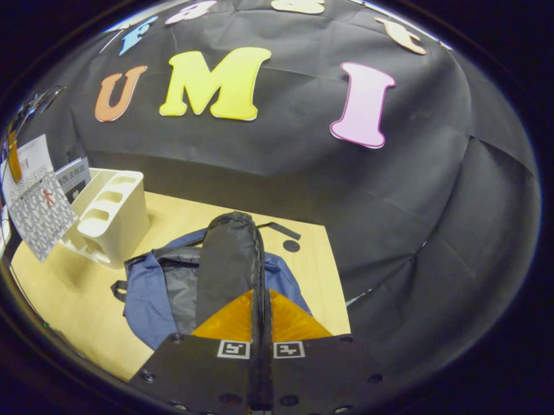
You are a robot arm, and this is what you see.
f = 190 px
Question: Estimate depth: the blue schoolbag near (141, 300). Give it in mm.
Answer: 276 mm, roughly.

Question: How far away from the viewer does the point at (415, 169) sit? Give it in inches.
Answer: 20.4 in or so.

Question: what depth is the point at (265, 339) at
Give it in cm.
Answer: About 7.1 cm.

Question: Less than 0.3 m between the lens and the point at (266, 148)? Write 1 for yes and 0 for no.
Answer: 0

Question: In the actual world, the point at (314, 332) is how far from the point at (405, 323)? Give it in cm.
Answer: About 74.0 cm.

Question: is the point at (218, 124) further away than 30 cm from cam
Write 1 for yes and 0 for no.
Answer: 1

